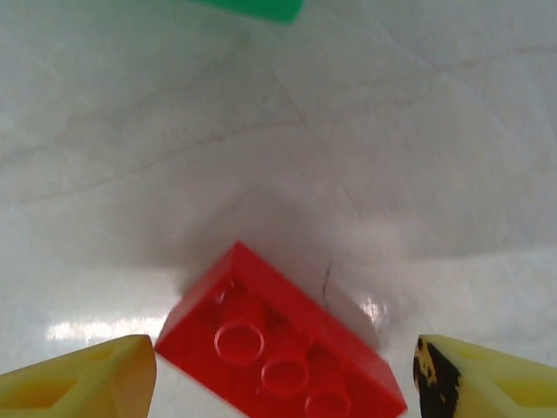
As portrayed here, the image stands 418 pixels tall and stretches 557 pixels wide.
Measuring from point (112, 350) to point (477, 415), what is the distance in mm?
72

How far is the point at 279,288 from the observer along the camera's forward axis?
0.105m

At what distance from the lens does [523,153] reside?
10.5cm

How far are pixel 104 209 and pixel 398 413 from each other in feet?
0.328

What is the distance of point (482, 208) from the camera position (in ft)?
0.360

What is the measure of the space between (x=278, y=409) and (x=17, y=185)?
0.315 feet

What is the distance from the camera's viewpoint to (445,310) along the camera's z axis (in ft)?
0.393

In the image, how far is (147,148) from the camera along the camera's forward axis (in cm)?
10.3

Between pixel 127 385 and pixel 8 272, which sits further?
pixel 8 272

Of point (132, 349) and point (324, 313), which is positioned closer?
point (132, 349)

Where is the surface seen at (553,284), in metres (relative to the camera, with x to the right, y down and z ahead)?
(0.087, 0.024, 0.118)

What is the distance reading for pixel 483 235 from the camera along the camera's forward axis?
112 mm

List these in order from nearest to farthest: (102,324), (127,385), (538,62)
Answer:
(127,385)
(538,62)
(102,324)

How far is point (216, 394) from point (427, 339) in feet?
0.184

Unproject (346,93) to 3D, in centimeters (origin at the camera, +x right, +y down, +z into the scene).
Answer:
(1.8, -3.0, 10.0)

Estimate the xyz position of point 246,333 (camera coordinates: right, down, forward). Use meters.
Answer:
(-0.008, 0.032, 0.096)

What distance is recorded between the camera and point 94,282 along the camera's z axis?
114 millimetres

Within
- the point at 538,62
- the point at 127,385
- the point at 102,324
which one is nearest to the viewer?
the point at 127,385

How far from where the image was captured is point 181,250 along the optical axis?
0.367 feet

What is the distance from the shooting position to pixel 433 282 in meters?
0.117

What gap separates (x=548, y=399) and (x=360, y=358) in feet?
0.155
